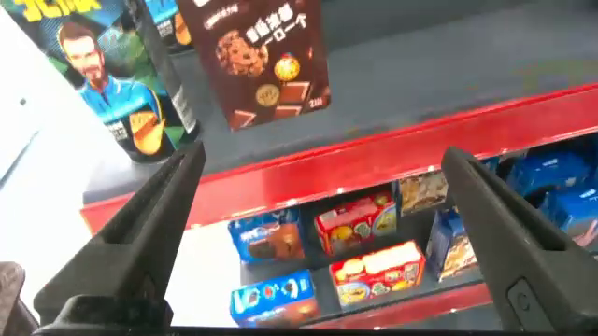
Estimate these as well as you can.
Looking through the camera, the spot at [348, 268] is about 47.4 centimetres away.
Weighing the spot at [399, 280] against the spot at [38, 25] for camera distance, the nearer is the spot at [38, 25].
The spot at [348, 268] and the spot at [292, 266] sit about 13.7 centimetres from each other.
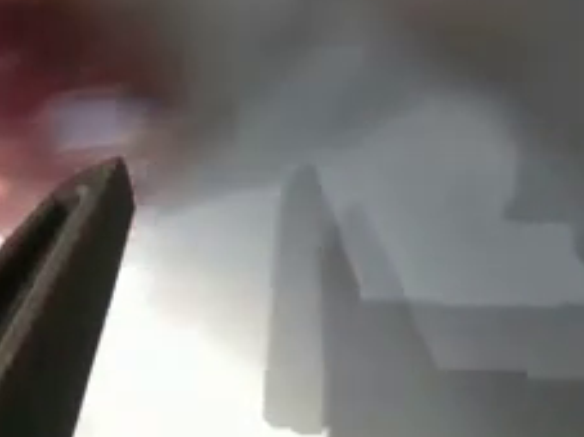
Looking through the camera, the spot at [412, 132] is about 22.4 centimetres away.
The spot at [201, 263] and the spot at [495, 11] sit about 10.3 centimetres from each other.
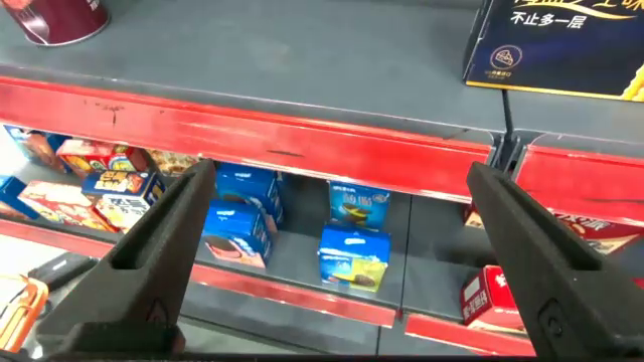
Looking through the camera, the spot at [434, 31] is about 26.4 centimetres away.
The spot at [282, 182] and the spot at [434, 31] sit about 41.5 centimetres from each other.
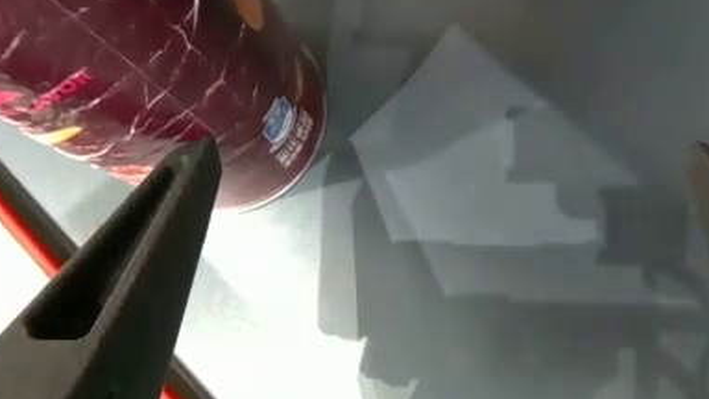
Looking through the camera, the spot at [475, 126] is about 21.1 centimetres away.
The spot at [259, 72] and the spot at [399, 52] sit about 8.3 centimetres from each other.
